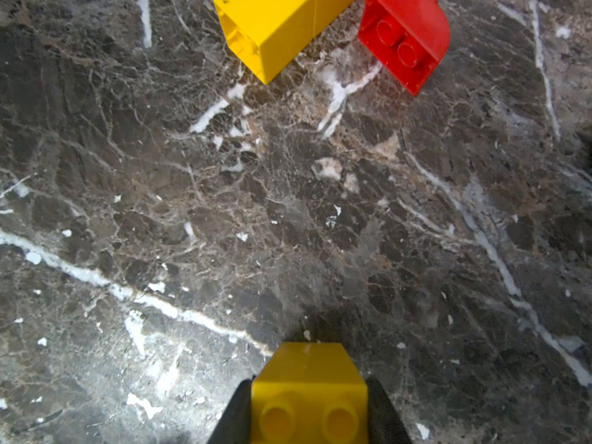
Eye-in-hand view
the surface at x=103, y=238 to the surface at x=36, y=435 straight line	9.7 centimetres.
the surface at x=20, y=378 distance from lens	15.5 centimetres.
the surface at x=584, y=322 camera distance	15.5 centimetres.
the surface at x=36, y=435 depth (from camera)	15.1 centimetres.
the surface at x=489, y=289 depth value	15.7 centimetres.
